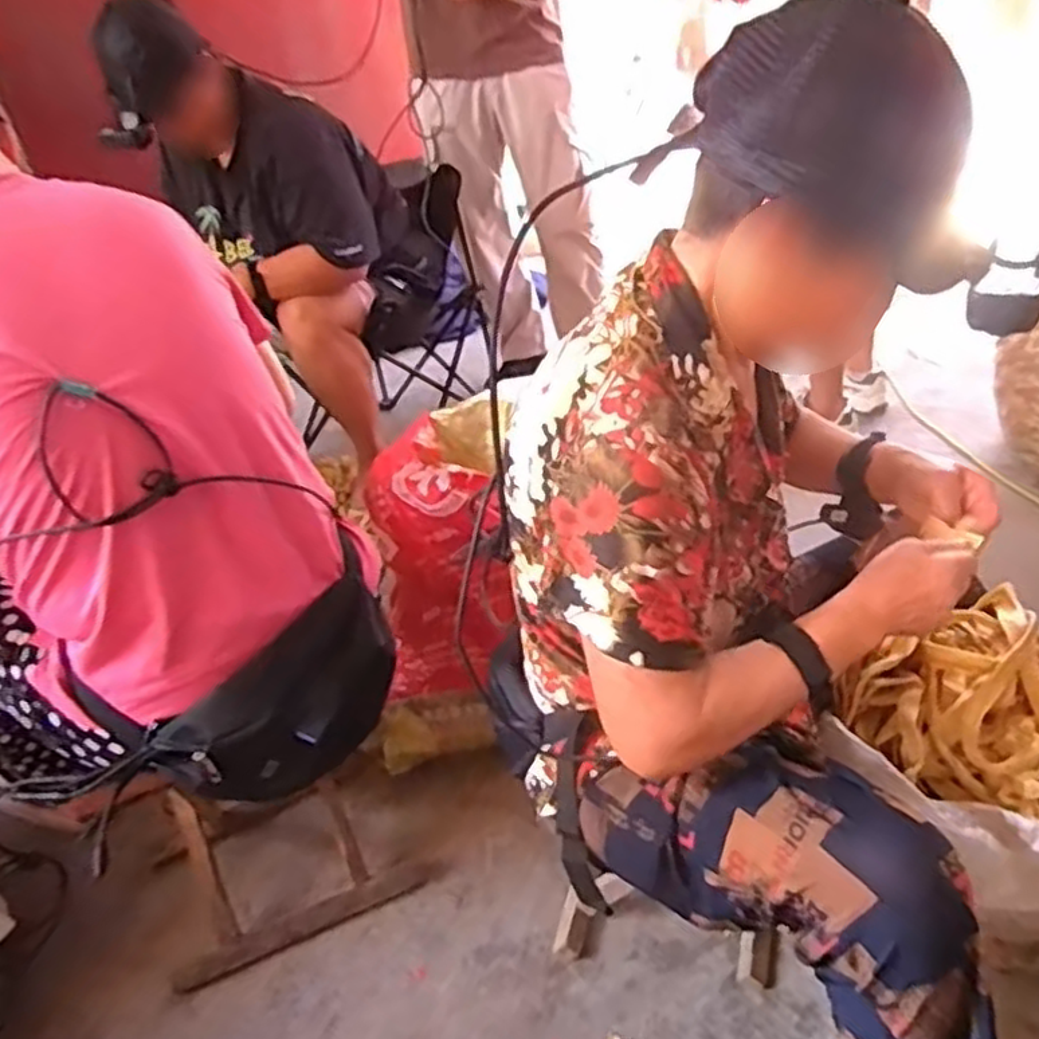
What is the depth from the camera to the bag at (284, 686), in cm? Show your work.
Opposite edges: (357, 546), (153, 766)
Physical size across the line of sight ≈ 31.8 cm
Apparent size = √((357 - 153)² + (766 - 546)²) = 300 px
Focal length ≈ 850 px
Distance from the camera = focal length × physical size / apparent size = 850 × 31.8 / 300 = 90.1 cm
